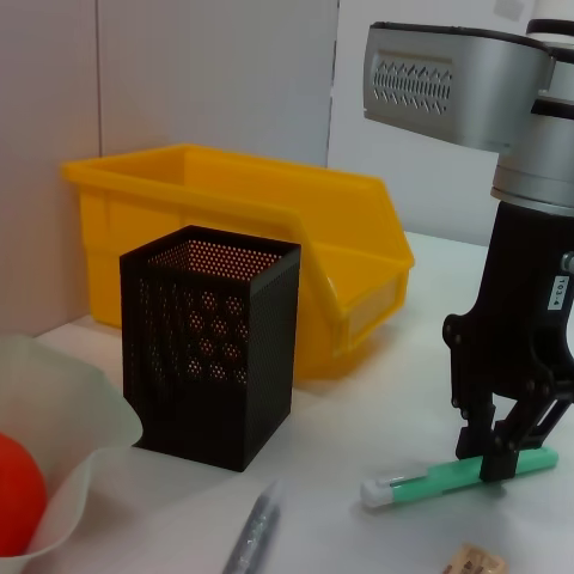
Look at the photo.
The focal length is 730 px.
Q1. How wide should I open the fingers to get around the pen holder in inches?
A1. Around 3.8 in.

Q2. For this photo, is the pen holder or the trash can closer to the camera?
A2. The pen holder.

Q3. please estimate depth for the art knife
In inches, please.
A3. Around 14.7 in.

